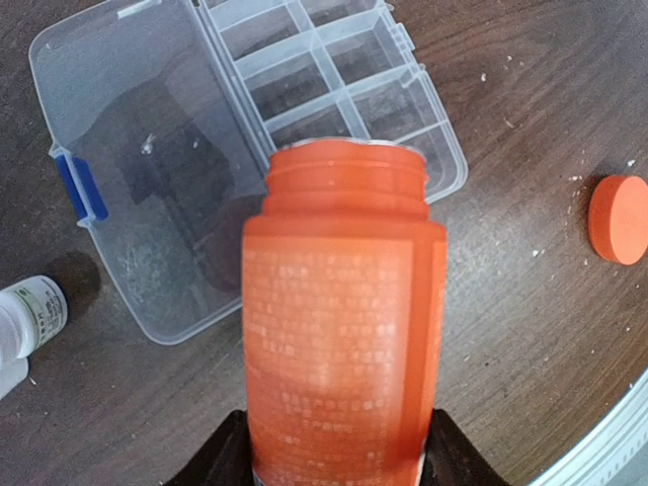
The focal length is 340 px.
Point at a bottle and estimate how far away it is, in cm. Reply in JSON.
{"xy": [345, 255], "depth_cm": 6.4}
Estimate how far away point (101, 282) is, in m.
0.128
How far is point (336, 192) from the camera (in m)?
0.070
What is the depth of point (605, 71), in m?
0.142
